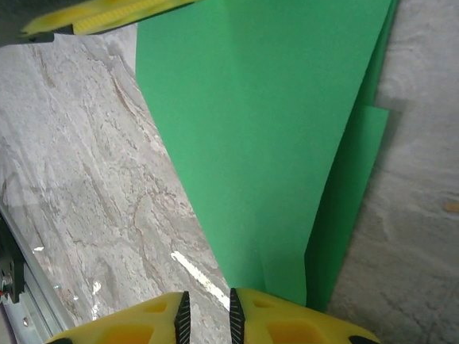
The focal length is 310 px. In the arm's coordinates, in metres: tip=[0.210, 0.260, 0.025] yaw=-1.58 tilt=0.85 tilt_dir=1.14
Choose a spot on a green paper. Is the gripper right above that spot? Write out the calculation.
Green paper: pixel (250, 80)
Spot straight below the gripper: (239, 289)
Gap right in the image ~ 0.007 m
Gap up in the image ~ 0.065 m
Image right, in the arm's axes = (cos(yaw), sin(yaw)) = (cos(-1.58), sin(-1.58)) = (-0.009, -1.000)
Image up, in the arm's axes = (-sin(yaw), cos(yaw)) = (1.000, -0.009)
Move = gap right * image right + gap up * image up = 0.007 * (-0.009, -1.000) + 0.065 * (1.000, -0.009) = (0.065, -0.008) m
New position = tip + move = (0.210, 0.260) + (0.065, -0.008) = (0.275, 0.252) m
Distance to move = sqrt(0.065**2 + (-0.008)**2) = 0.065 m
Lined up (within 0.02 m)? 0.065 >= 0.02, so no
